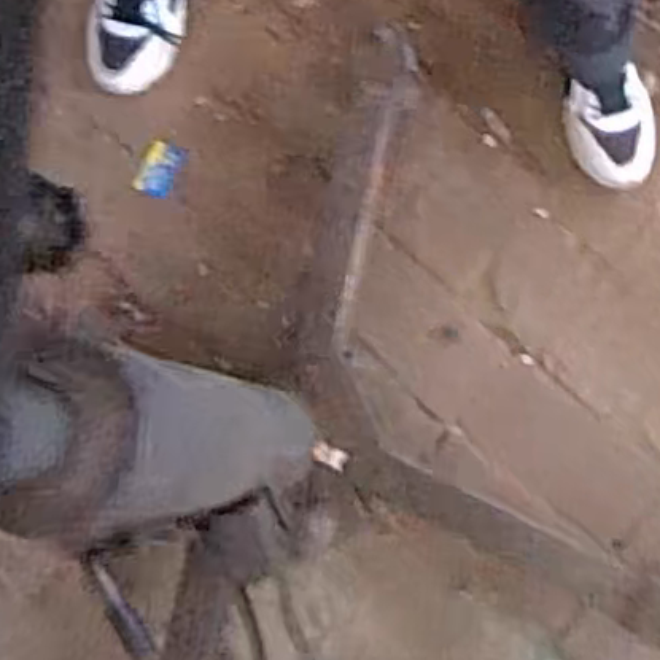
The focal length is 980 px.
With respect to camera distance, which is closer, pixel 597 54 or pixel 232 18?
pixel 597 54

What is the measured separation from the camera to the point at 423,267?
3.843 feet

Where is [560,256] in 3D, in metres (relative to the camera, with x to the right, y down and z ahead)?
(0.276, -0.087, 1.152)

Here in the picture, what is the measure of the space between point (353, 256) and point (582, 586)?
1.457ft

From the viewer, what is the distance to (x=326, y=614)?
1116mm

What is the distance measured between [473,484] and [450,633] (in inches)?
6.33

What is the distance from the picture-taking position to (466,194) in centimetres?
117.0

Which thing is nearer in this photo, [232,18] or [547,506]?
[547,506]

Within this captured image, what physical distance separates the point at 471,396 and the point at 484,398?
15mm

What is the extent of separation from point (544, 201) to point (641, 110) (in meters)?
0.158

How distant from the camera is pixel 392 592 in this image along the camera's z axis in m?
1.125

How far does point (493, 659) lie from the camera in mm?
1101

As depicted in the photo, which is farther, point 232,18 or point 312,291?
point 232,18

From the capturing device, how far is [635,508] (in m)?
1.097

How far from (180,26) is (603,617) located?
2.799 ft

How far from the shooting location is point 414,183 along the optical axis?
3.856ft

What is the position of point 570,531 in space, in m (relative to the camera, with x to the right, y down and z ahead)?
(0.270, 0.226, 1.104)

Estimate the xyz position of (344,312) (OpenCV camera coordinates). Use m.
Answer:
(0.017, -0.020, 1.084)

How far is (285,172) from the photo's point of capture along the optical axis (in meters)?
1.241

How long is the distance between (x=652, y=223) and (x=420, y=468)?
1.314 ft

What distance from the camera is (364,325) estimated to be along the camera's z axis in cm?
116.0
